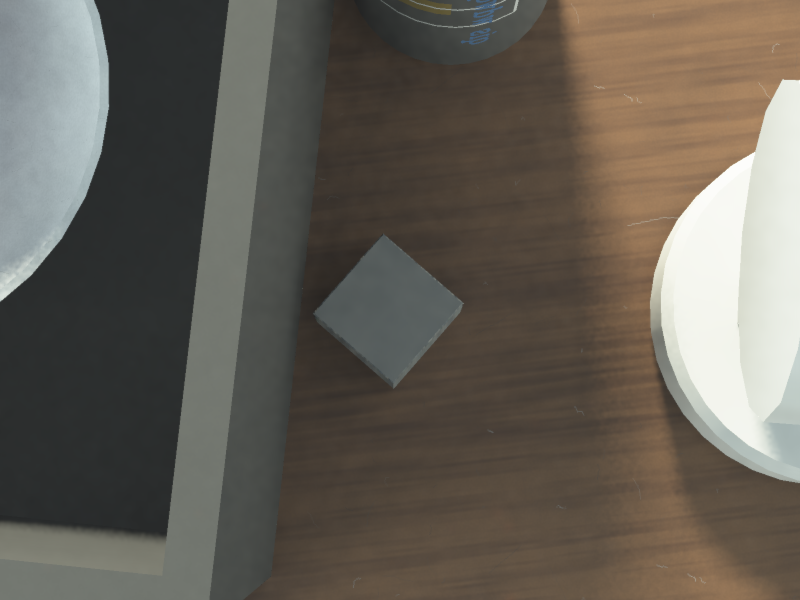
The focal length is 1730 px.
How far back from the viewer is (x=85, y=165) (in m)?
0.57

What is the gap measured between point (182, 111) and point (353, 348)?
0.12m

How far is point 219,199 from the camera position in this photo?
0.44 metres

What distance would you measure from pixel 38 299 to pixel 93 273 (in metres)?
0.02

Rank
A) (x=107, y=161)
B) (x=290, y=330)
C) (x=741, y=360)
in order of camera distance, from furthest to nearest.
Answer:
(x=107, y=161) > (x=290, y=330) > (x=741, y=360)

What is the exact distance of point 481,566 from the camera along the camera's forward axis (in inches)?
25.61

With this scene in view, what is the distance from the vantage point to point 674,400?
0.66 meters

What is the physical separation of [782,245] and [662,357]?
164mm

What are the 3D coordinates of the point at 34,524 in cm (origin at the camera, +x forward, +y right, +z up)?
(60.8, -12.9, -7.9)

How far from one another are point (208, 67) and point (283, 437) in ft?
0.48

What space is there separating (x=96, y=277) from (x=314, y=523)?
0.12m

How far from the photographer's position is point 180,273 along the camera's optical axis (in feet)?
2.16

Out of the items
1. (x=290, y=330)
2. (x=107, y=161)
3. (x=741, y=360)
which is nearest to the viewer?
(x=741, y=360)

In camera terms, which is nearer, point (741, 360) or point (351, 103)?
point (741, 360)

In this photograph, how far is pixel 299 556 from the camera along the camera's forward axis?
65.1 cm

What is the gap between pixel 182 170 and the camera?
662mm

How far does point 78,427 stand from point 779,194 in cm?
29.2

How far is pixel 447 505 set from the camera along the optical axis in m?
0.65

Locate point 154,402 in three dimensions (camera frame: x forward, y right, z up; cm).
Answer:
(65.3, -9.3, -3.9)

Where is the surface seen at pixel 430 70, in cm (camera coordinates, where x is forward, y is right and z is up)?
(66.9, 1.2, 8.9)

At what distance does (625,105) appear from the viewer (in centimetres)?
66.8
